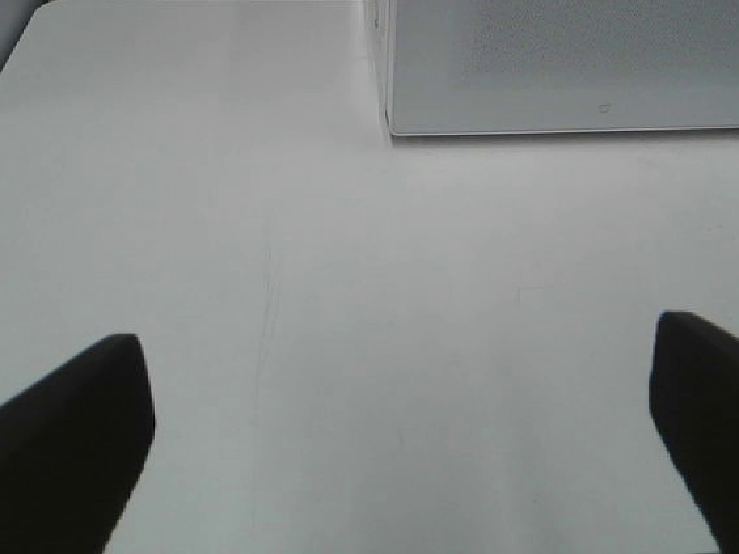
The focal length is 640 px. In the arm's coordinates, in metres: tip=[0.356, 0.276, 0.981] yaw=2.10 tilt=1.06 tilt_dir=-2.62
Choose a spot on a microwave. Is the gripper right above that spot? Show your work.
Microwave: at (519, 29)
Where the gripper would land: below the picture
Gap right in the picture ≈ 0.087 m
Gap up in the picture ≈ 0.342 m
Picture right, in the arm's axes = (cos(yaw), sin(yaw)) = (cos(2.10), sin(2.10)) = (-0.505, 0.863)
Picture up, in the arm's axes = (-sin(yaw), cos(yaw)) = (-0.863, -0.505)
Move = gap right × picture right + gap up × picture up = 0.087 × (-0.505, 0.863) + 0.342 × (-0.863, -0.505) = (-0.339, -0.098) m
Goal = tip + move = (0.356, 0.276) + (-0.339, -0.098) = (0.017, 0.178) m
Length of the move = √((-0.339)² + (-0.098)²) = 0.353 m
Lined up (within 0.02 m)? 0.353 ≥ 0.02, so no
